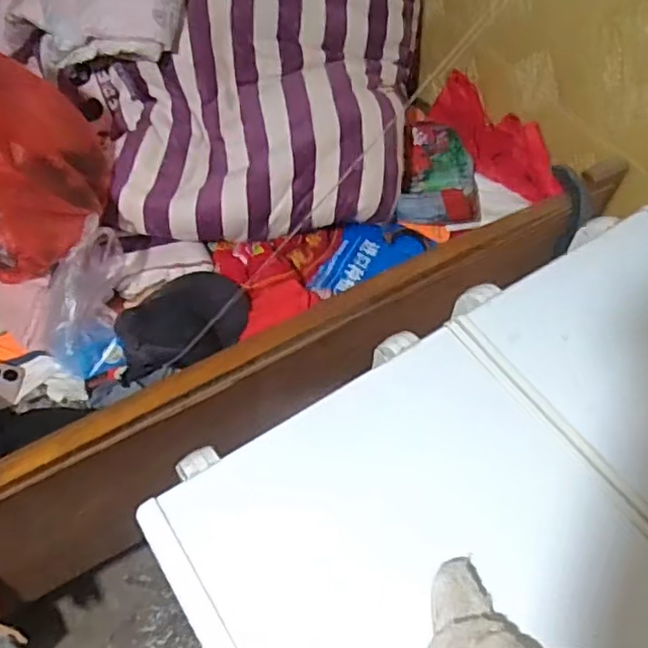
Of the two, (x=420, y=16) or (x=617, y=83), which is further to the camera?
(x=420, y=16)

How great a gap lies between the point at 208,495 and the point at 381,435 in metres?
0.208

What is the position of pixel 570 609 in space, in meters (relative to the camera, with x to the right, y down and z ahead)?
(0.255, 0.294, 0.668)

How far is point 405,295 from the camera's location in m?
0.938

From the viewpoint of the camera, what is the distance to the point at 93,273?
976mm

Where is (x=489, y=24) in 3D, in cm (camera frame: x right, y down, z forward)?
(32.2, -58.3, 122.1)

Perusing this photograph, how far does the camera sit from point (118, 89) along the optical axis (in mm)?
1206

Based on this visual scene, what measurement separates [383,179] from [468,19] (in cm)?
42.7

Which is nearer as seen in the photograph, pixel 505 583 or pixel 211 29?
pixel 505 583

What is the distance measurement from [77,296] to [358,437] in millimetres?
483

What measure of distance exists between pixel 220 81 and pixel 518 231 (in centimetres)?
61.1

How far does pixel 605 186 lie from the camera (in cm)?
115.5

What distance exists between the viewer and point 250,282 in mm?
1114

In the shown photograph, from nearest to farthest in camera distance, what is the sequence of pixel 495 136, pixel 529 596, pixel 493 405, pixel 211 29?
pixel 529 596 < pixel 493 405 < pixel 211 29 < pixel 495 136

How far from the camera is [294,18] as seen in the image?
3.867ft

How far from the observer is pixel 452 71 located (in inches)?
52.69

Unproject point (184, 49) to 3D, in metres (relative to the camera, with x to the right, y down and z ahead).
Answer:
(-0.257, -0.507, 1.161)

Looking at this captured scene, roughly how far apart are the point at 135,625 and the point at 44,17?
1.193 metres

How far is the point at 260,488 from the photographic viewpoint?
27.52 inches

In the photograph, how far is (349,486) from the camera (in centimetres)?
72.9

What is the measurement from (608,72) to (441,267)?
18.64 inches

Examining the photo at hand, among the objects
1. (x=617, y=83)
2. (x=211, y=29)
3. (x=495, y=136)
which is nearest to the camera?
(x=617, y=83)

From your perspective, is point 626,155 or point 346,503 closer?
point 346,503
